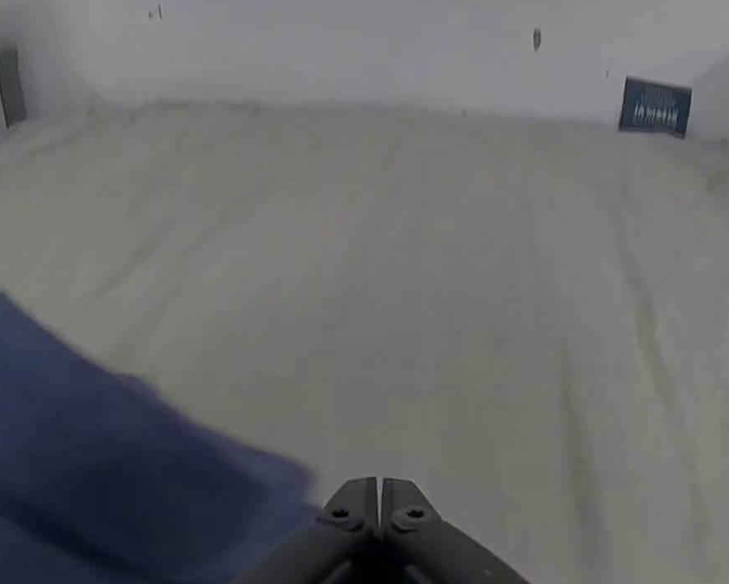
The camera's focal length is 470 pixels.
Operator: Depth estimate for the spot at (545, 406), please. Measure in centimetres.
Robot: 27 cm.
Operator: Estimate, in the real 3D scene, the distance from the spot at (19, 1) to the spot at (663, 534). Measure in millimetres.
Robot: 1894 mm.
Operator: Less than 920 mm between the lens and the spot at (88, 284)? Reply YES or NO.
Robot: YES.
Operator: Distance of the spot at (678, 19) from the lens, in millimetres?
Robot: 792 mm.
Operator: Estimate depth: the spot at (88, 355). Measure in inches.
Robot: 12 in.
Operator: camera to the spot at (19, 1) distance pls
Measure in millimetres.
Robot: 1076 mm.
